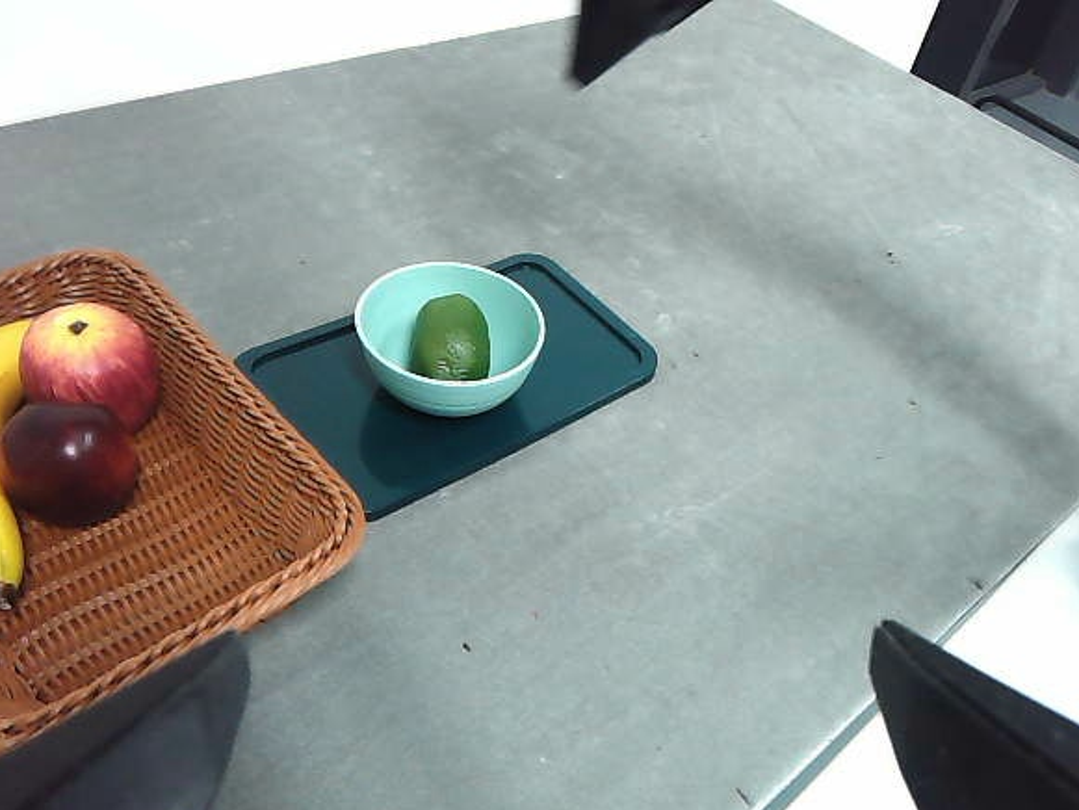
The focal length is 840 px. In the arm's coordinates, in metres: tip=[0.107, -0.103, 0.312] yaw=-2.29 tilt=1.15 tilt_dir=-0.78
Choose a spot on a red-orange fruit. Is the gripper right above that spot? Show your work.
Red-orange fruit: at (90, 359)
Spot straight below the gripper: below the picture
Offset right in the picture ≈ -0.231 m
Offset up in the picture ≈ 0.288 m
Picture right, in the arm's axes = (cos(yaw), sin(yaw)) = (cos(-2.29), sin(-2.29)) = (-0.659, -0.752)
Picture up, in the arm's axes = (-sin(yaw), cos(yaw)) = (0.752, -0.659)
Move = offset right * picture right + offset up * picture up = -0.231 * (-0.659, -0.752) + 0.288 * (0.752, -0.659) = (0.369, -0.016) m
Goal = tip + move = (0.107, -0.103) + (0.369, -0.016) = (0.476, -0.119) m
Distance to move = sqrt(0.369^2 + (-0.016)^2) = 0.369 m
Lined up (within 0.02 m)? 0.369 >= 0.02, so no
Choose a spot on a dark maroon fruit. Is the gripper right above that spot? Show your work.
Dark maroon fruit: at (67, 463)
Spot straight below the gripper: below the picture
Offset right in the picture ≈ -0.222 m
Offset up in the picture ≈ 0.227 m
Picture right, in the arm's axes = (cos(yaw), sin(yaw)) = (cos(-2.29), sin(-2.29)) = (-0.659, -0.752)
Picture up, in the arm's axes = (-sin(yaw), cos(yaw)) = (0.752, -0.659)
Move = offset right * picture right + offset up * picture up = -0.222 * (-0.659, -0.752) + 0.227 * (0.752, -0.659) = (0.317, 0.017) m
Goal = tip + move = (0.107, -0.103) + (0.317, 0.017) = (0.424, -0.086) m
Distance to move = sqrt(0.317^2 + 0.017^2) = 0.317 m
Lined up (within 0.02 m)? 0.317 >= 0.02, so no
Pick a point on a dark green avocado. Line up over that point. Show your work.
Dark green avocado: at (448, 337)
Spot straight below the gripper: below the picture
Offset right in the picture ≈ -0.049 m
Offset up in the picture ≈ 0.367 m
Picture right, in the arm's axes = (cos(yaw), sin(yaw)) = (cos(-2.29), sin(-2.29)) = (-0.659, -0.752)
Picture up, in the arm's axes = (-sin(yaw), cos(yaw)) = (0.752, -0.659)
Move = offset right * picture right + offset up * picture up = -0.049 * (-0.659, -0.752) + 0.367 * (0.752, -0.659) = (0.308, -0.205) m
Goal = tip + move = (0.107, -0.103) + (0.308, -0.205) = (0.415, -0.308) m
Distance to move = sqrt(0.308^2 + (-0.205)^2) = 0.370 m
Lined up to begin with (within 0.02 m)? 0.370 >= 0.02, so no
